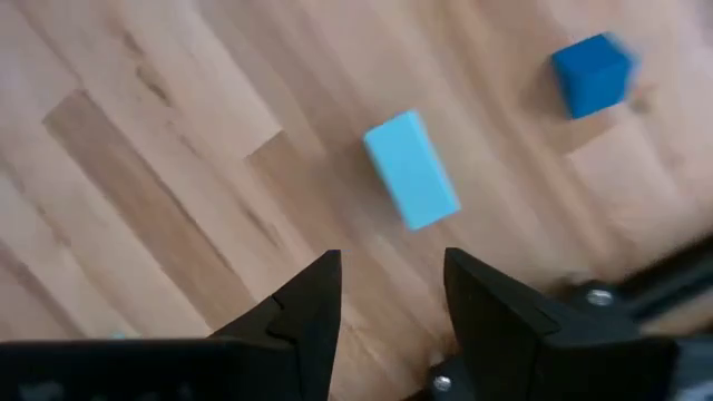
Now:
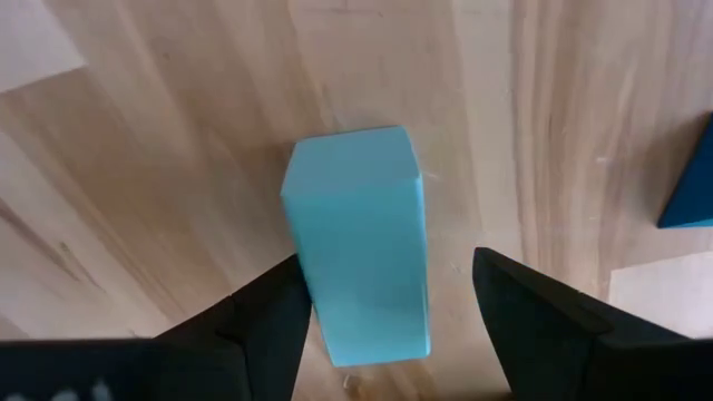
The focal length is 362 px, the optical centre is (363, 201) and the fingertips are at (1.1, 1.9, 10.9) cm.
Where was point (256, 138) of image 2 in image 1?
[349, 139]
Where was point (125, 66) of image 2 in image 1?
[296, 125]
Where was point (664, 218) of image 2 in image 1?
[574, 112]
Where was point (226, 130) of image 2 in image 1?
[337, 140]
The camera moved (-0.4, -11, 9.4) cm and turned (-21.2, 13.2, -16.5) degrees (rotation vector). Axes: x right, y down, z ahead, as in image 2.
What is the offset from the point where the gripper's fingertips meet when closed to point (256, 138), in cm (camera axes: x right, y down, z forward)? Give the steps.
In image 1: (349, 139)
Lens distortion: small
With the camera's turn undone = (349, 139) rotated by (21.2, -13.2, 16.5) degrees = (299, -35)
Disparity in y = -35 - 138 = -173 px
Pixels from centre = -35 - 201 = -236 px
Depth = (focal length * move down - pixels from centre * move ahead) / disparity = (362 * (-11) - (-236) * 9.4) / (-173) = (-3982 - (-2218.4)) / (-173) = -1763.6 / (-173) = 10.2 cm
Right of the camera = (x - centre x) * depth / focal length = (256 - 363) * 10.2 / 362 = -3.0 cm
Down from the camera = (y - centre y) * depth / focal length = (138 - 201) * 10.2 / 362 = -1.8 cm
Offset = (right, down, depth) - fingertips = (-3.0, -1.8, 10.2) - (1.1, 1.9, 10.9) = (-4.1, -3.7, -0.7) cm
Between the fingers? no
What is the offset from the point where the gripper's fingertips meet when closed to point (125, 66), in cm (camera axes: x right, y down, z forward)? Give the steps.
In image 1: (296, 125)
Lens distortion: small
With the camera's turn undone = (296, 125) rotated by (21.2, -13.2, 16.5) degrees = (237, -82)
Disparity in y = -82 - 66 = -148 px
Pixels from centre = -82 - 201 = -283 px
Depth = (focal length * move down - pixels from centre * move ahead) / disparity = (362 * (-11) - (-283) * 9.4) / (-148) = (-3982 - (-2660.2)) / (-148) = -1321.8 / (-148) = 8.9 cm
Right of the camera ~ -6.0 cm
Down from the camera ~ -3.4 cm
Offset = (right, down, depth) - fingertips = (-6.0, -3.4, 8.9) - (1.1, 1.9, 10.9) = (-7.1, -5.3, -2.0) cm
Between the fingers? no
